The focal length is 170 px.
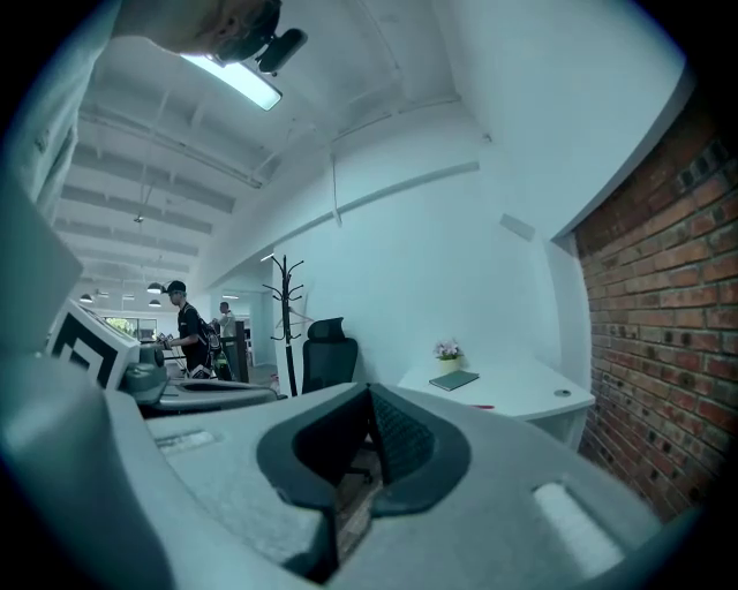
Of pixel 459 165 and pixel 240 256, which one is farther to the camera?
pixel 240 256

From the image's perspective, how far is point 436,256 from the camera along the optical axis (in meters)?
1.207

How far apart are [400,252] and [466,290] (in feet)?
1.865

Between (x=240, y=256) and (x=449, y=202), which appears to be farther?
(x=240, y=256)

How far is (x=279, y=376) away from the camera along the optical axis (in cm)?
191.7

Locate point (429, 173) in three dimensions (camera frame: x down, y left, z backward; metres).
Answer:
(-1.013, -0.504, -1.231)

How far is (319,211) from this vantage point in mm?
1758

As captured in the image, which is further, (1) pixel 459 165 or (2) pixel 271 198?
(2) pixel 271 198

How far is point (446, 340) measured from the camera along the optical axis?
1047 millimetres

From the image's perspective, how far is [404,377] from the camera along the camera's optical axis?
0.998m

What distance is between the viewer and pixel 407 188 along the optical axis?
137.9 cm

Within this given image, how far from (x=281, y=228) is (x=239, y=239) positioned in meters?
1.516

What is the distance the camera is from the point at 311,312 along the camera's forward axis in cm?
170.7

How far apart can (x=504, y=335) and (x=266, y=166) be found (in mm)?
3973

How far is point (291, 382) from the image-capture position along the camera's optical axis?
4.555 feet

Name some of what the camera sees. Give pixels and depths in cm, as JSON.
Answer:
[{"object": "notebook", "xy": [456, 380], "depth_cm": 79.0}, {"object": "small plant", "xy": [447, 352], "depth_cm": 95.1}]

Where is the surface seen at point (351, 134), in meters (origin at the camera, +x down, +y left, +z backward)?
(-2.038, 0.221, -1.734)

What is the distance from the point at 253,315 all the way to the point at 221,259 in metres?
1.448
